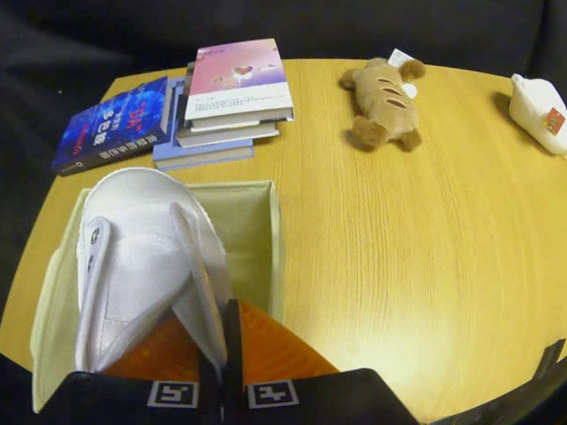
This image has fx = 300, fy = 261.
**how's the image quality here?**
a bit soft, with some glare

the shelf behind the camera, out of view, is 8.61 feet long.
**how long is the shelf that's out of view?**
it's 8.61 feet long.

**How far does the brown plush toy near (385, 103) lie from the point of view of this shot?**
43 centimetres.

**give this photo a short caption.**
a gripper with a white shoe above a storage bin on a table.

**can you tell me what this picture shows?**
a gripper holds a white shoe over a pale fabric bin on a wooden table, with some books, a brown plush toy and a small white item farther back.

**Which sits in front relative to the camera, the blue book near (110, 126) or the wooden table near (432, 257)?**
The wooden table, by the look of it.

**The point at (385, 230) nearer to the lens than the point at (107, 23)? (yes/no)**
Yes

